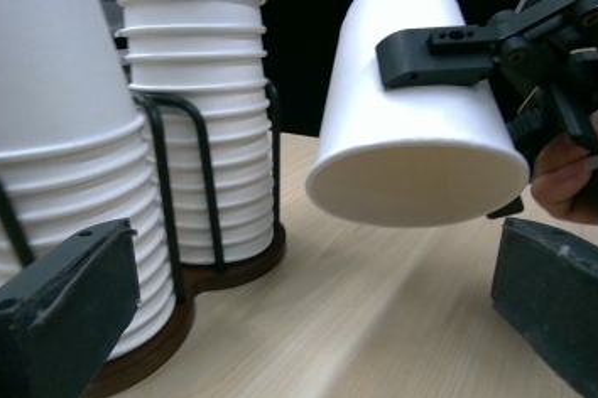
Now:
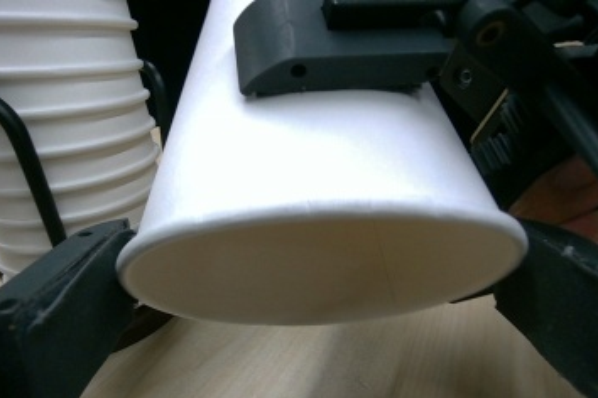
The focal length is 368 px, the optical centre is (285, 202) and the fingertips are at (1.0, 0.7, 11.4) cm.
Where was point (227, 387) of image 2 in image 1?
[322, 310]
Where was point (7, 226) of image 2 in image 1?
[182, 190]
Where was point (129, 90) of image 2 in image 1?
[260, 100]
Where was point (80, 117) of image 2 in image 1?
[233, 117]
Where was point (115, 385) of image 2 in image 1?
[239, 306]
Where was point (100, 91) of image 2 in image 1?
[245, 101]
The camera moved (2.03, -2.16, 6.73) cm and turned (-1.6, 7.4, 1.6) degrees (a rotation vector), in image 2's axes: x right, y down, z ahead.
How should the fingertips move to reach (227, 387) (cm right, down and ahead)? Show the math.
Same point in image 1: (322, 310)
Lens distortion: small
Without the rotation = (322, 310) rotated by (1.6, -7.4, -1.6) degrees = (277, 298)
Disparity in y = 298 - 387 = -89 px
Pixels from centre = 298 - 202 = 96 px
Depth = (focal length * move down - pixels from centre * move ahead) / disparity = (368 * (-2.16) - 96 * 6.73) / (-89) = (-794.88 - 646.08) / (-89) = -1440.96 / (-89) = 16.2 cm
Right of the camera = (x - centre x) * depth / focal length = (227 - 285) * 16.2 / 368 = -2.6 cm
Down from the camera = (y - centre y) * depth / focal length = (387 - 202) * 16.2 / 368 = 8.1 cm
From the fingertips = (right, down, depth) - fingertips = (-2.6, 8.1, 16.2) - (1.0, 0.7, 11.4) = (-3.6, 7.4, 4.8) cm
Between the fingers? no
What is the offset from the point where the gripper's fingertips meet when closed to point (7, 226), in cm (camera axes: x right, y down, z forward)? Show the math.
Same point in image 1: (182, 190)
Lens distortion: small
Without the rotation = (182, 190) rotated by (1.6, -7.4, -1.6) degrees = (128, 183)
Disparity in x = 128 - 7 = 121 px
Pixels from centre = 128 - 285 = -157 px
Depth = (focal length * move right - pixels from centre * move ahead) / disparity = (368 * 2.03 - (-157) * 6.73) / 121 = (747.04 - (-1056.61)) / 121 = 1803.65 / 121 = 14.9 cm
Right of the camera: about -11.4 cm
Down from the camera: about 1.0 cm
From the fingertips = (right, down, depth) - fingertips = (-11.4, 1.0, 14.9) - (1.0, 0.7, 11.4) = (-12.4, 0.3, 3.5) cm
Between the fingers? no
